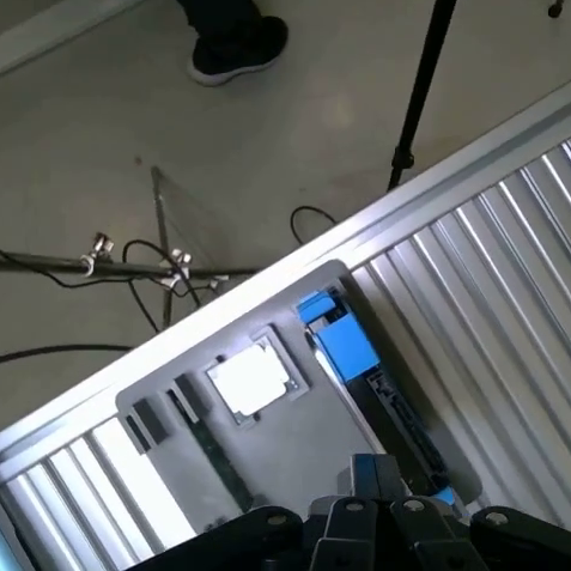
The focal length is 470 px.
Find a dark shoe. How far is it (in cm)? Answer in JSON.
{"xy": [236, 44], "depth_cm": 115.9}
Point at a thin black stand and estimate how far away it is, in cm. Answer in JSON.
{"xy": [421, 104], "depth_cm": 62.7}
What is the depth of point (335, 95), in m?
1.213
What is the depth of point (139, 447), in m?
0.340
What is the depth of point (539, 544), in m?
0.095
